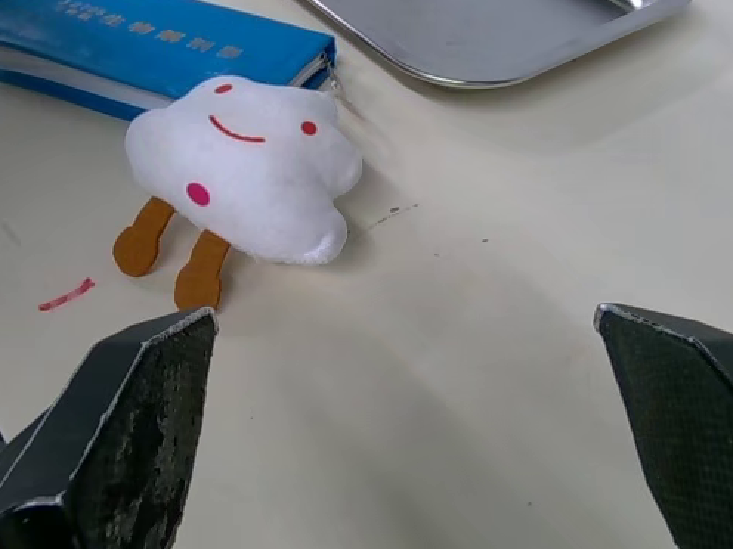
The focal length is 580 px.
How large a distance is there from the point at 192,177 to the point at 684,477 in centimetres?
16.8

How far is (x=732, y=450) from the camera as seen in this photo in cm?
6.8

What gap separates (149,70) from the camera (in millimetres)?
257

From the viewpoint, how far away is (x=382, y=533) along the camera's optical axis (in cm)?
15.8

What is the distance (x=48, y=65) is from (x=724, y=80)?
1.098ft

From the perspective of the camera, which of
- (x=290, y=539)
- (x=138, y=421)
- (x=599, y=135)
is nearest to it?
(x=138, y=421)

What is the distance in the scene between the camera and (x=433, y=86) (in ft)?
0.953

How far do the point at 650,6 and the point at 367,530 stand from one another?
1.010 ft

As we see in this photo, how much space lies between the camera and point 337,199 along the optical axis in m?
0.240

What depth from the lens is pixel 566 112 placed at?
0.906ft

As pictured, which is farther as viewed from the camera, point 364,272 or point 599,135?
point 599,135

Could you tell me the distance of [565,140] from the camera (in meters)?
0.263

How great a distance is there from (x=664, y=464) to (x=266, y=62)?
0.237 meters

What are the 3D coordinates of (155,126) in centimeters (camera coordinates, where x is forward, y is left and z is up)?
(20.4, 7.5, 5.2)

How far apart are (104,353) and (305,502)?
0.355ft

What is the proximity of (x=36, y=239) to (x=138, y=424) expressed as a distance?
0.616 feet

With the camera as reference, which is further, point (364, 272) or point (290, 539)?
point (364, 272)

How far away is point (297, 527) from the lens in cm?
15.8

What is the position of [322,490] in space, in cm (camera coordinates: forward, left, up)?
(16.5, 1.3, -6.2)

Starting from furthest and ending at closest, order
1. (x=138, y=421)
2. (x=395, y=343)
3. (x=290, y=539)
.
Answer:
(x=395, y=343) > (x=290, y=539) > (x=138, y=421)

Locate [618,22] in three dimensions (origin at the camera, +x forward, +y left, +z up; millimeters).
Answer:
(302, -129, 129)

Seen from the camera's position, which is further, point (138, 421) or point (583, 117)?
point (583, 117)

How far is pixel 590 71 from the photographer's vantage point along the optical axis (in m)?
0.300
